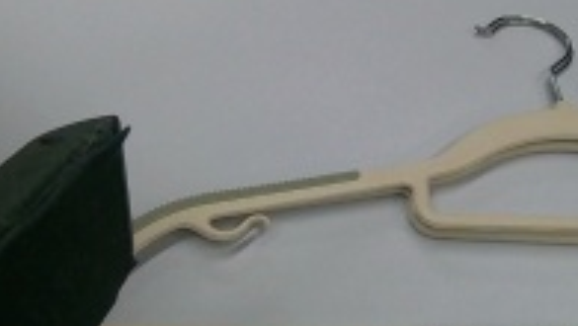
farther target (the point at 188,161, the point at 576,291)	the point at 188,161
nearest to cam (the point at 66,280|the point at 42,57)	the point at 66,280
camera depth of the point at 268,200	0.28 m
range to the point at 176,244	0.27 m
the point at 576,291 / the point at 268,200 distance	0.13 m
